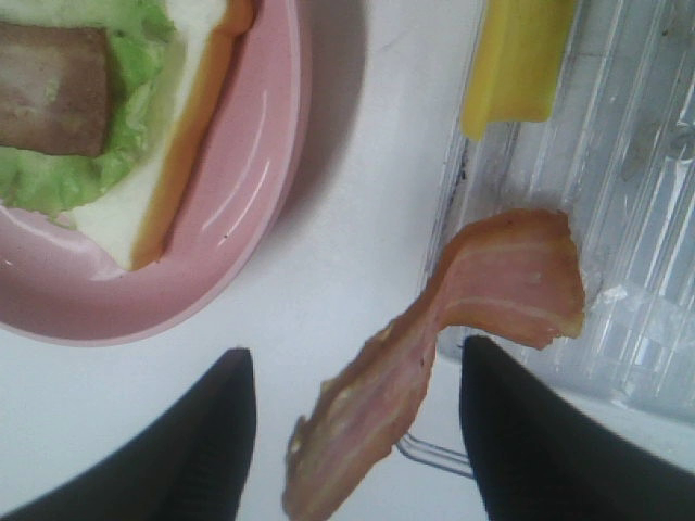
**Question:** For the plate located at [66, 293] to come in line with the fixed gripper, does it have to move right? Answer yes or no.
**Answer:** yes

**Question:** Hey, the place where the plate located at [66, 293] is: how would the bacon located at [505, 279] have to move to get there, in the camera's left/right, up/down and forward/back? (in m) Count left and down and forward as positive.
**Answer:** (0.167, 0.010, 0.053)

